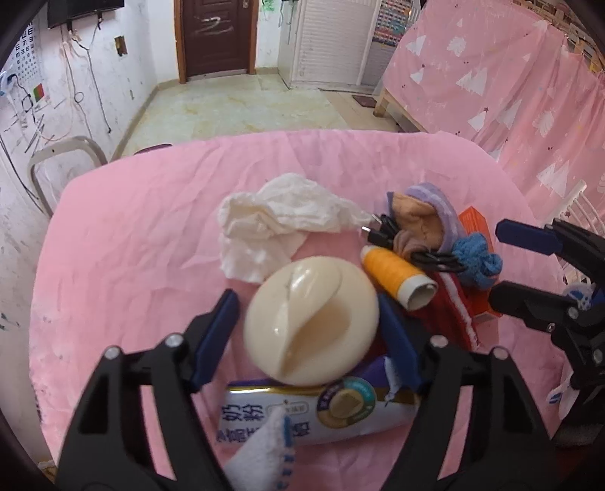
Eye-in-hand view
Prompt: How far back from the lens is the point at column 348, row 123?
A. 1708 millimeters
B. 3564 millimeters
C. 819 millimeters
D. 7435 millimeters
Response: A

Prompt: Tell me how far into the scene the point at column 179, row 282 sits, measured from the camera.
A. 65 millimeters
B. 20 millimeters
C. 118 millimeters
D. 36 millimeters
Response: C

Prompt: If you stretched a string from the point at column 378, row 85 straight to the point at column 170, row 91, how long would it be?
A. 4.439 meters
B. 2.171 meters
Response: B

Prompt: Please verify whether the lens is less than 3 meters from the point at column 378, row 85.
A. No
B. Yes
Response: B

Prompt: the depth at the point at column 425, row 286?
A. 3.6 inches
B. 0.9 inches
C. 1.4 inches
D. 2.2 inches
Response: A

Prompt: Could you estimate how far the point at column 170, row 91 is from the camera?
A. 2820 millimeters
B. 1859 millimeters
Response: B

